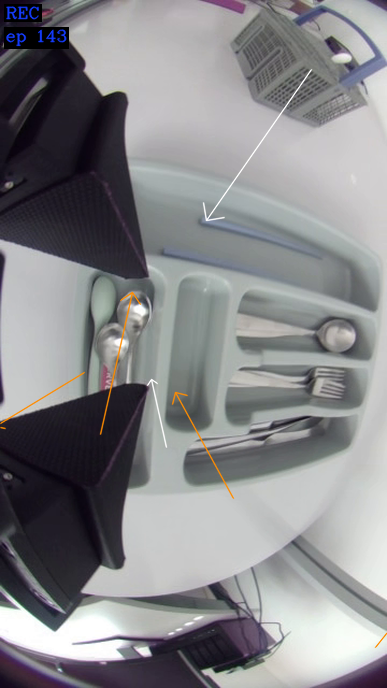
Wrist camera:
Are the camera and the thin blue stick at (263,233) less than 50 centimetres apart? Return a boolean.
True
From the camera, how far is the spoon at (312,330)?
28.3 centimetres.
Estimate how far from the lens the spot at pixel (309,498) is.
35.9 centimetres.
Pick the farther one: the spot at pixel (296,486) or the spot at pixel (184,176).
The spot at pixel (296,486).
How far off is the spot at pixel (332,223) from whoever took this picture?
30.1 centimetres.
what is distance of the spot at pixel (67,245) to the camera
7.5 centimetres.
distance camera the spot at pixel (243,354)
19.8 centimetres.
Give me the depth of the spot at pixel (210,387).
20.3 centimetres.
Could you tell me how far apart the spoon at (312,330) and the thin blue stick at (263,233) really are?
13.0 centimetres.
